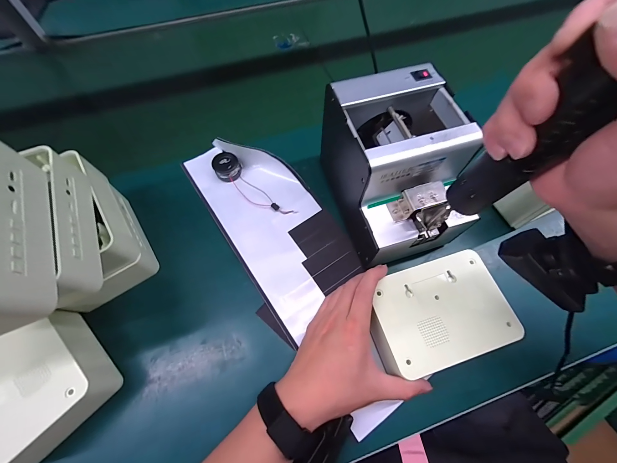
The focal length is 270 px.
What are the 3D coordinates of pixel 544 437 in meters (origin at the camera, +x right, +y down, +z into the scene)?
(0.316, 0.276, 0.360)

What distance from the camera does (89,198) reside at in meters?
0.278

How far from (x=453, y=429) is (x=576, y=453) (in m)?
0.663

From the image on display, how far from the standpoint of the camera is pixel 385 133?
1.010ft

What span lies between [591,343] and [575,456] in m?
0.683

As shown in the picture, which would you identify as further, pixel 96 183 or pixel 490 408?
pixel 490 408

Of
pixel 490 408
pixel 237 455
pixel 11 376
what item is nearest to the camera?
pixel 237 455

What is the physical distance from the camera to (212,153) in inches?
17.00

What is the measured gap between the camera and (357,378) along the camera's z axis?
0.247 metres

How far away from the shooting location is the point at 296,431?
22.8 cm

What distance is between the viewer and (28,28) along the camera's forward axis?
524 mm

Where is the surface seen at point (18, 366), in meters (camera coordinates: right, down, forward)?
(-0.277, 0.129, 0.257)

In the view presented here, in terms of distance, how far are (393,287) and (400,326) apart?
4.0 centimetres

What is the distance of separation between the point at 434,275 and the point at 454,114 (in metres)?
0.178

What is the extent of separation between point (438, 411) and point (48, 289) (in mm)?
388

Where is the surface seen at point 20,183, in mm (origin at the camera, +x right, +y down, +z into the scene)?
(-223, -37, 208)

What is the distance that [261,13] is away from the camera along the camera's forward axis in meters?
0.624

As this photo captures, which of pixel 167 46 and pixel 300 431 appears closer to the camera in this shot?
pixel 300 431

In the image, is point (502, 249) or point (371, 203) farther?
point (371, 203)

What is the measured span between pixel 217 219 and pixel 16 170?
201 millimetres

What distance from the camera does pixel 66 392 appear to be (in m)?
0.247

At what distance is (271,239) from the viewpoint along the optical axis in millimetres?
370

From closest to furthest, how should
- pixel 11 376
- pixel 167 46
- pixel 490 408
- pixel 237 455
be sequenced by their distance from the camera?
pixel 237 455, pixel 11 376, pixel 490 408, pixel 167 46
